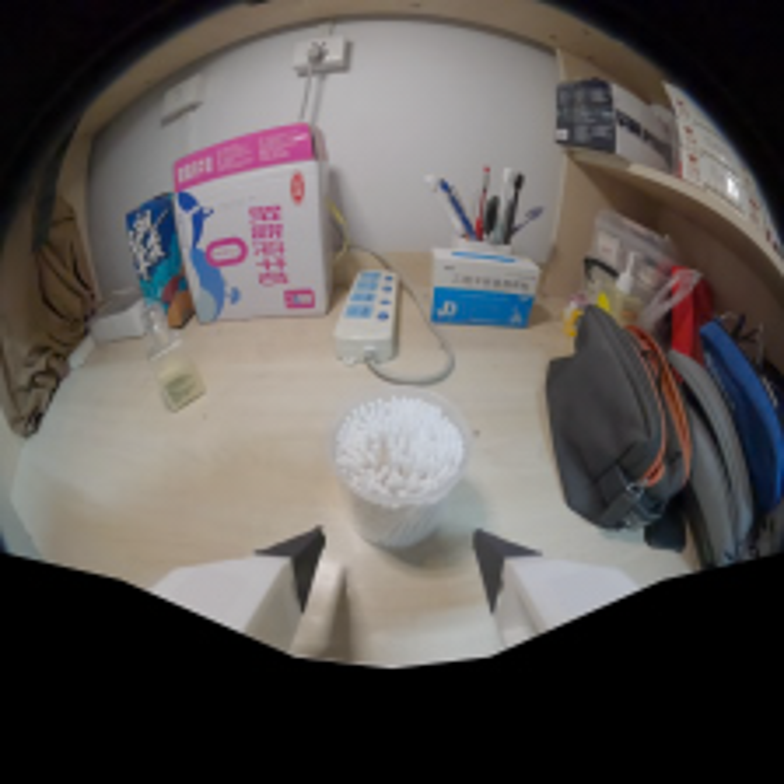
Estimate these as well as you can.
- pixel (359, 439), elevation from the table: 7.3 cm.
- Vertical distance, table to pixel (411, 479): 7.3 cm.
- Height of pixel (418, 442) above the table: 7.4 cm.
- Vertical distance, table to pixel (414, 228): 8.9 cm.
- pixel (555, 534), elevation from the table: 0.0 cm.
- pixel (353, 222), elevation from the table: 10.1 cm.
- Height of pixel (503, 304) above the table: 3.8 cm.
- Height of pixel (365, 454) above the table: 7.3 cm.
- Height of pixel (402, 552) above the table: 0.0 cm.
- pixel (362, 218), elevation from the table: 10.7 cm.
